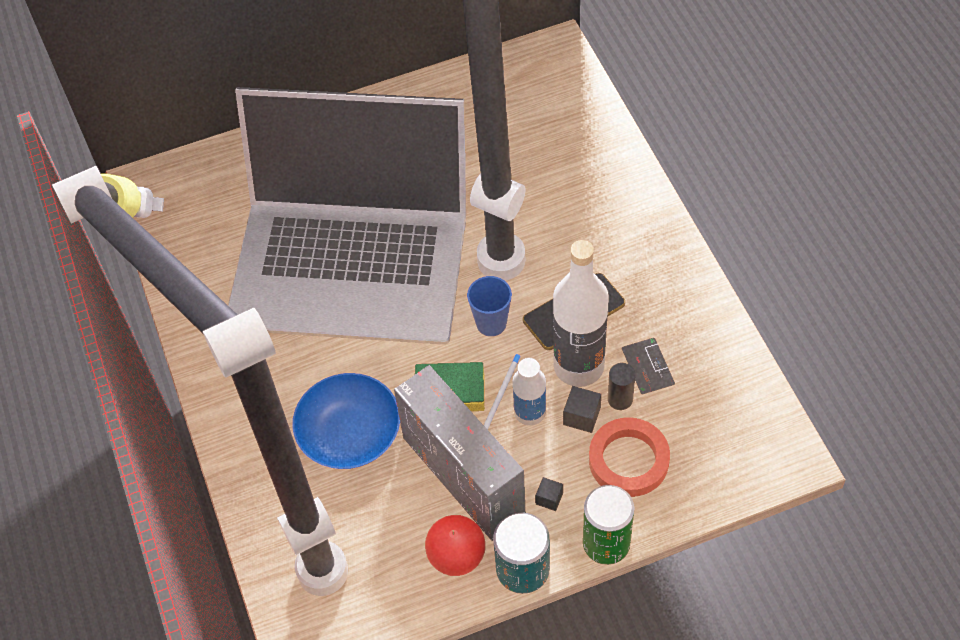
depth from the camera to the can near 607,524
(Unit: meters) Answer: 1.90
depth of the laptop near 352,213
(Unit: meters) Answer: 2.32
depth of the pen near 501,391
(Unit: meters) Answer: 2.14
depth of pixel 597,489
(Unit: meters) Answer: 1.93
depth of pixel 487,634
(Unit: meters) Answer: 2.78
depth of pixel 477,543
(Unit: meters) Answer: 1.96
